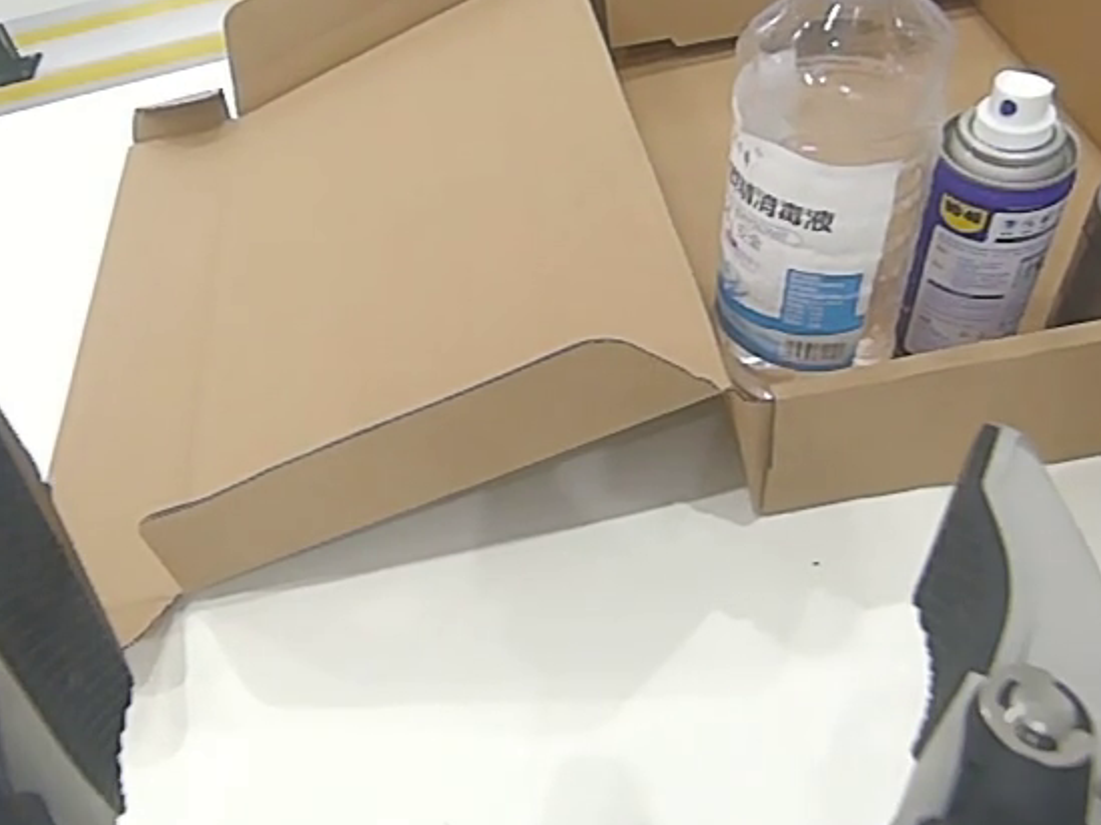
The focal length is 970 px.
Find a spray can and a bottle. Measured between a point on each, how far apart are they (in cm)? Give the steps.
Spray can: pixel (1009, 157), depth ≈ 29.4 cm
Bottle: pixel (849, 61), depth ≈ 26.7 cm
Offset in the image plane ≈ 6.4 cm
Depth offset = 29.4 - 26.7 = 2.7 cm
Total distance = sqrt(offset in the image plane^2 + depth offset^2) = sqrt(6.4^2 + 2.7^2) = 6.9 cm
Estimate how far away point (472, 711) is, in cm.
30.6
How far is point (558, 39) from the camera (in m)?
0.445
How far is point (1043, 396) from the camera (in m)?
0.302
